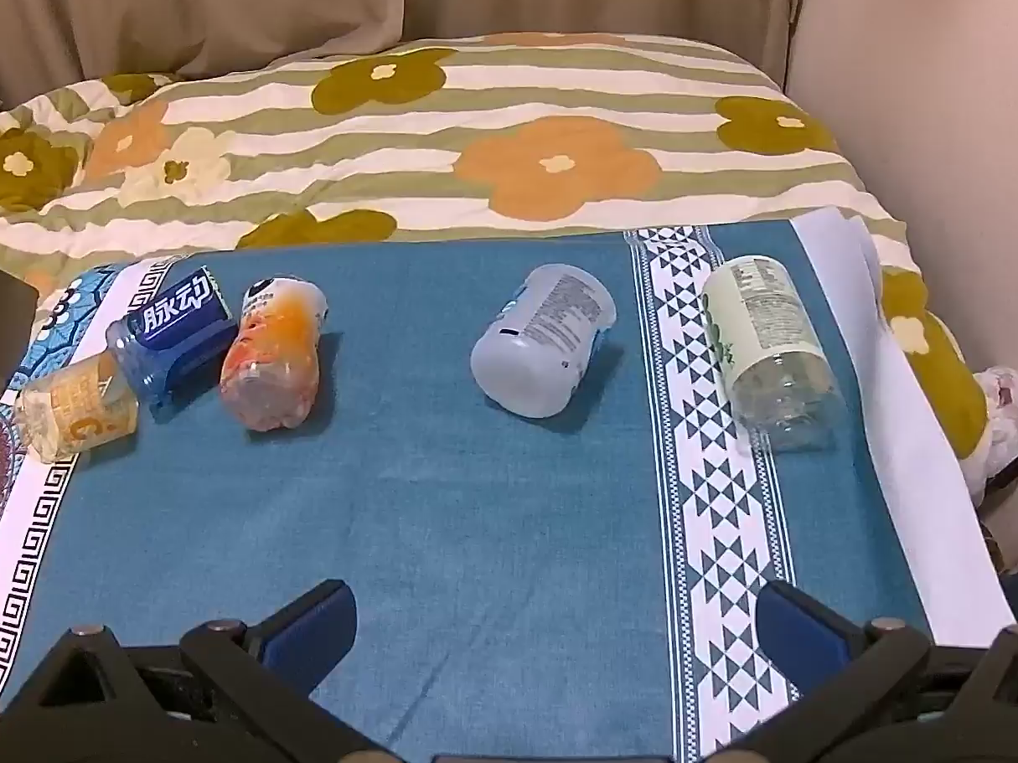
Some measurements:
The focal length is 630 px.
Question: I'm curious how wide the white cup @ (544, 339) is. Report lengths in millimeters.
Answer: 56 millimeters.

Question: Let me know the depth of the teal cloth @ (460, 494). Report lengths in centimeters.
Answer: 33.5 centimeters.

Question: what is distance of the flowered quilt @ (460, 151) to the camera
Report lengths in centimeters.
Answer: 85.4 centimeters.

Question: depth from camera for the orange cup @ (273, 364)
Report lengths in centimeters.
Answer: 31.9 centimeters.

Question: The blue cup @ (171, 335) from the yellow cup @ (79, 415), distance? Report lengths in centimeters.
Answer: 8.0 centimeters.

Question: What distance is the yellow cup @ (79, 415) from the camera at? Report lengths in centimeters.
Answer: 30.9 centimeters.

